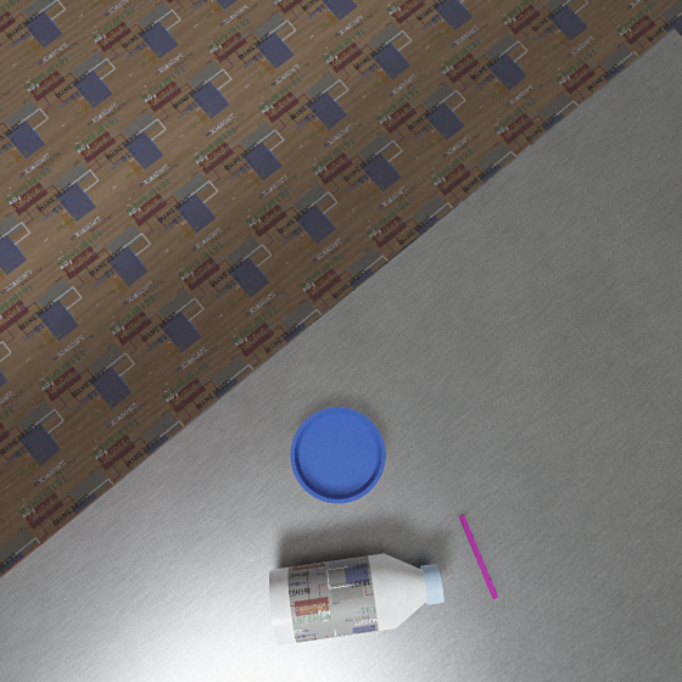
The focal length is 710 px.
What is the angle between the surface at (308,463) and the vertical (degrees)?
90 deg
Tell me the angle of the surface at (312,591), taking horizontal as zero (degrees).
27 deg
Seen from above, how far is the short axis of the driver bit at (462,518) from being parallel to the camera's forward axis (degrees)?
68 deg
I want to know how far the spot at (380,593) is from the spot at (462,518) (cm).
10.3 centimetres
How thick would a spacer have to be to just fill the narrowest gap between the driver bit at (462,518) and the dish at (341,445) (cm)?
7.5 centimetres
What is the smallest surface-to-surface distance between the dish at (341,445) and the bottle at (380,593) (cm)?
4.4 centimetres
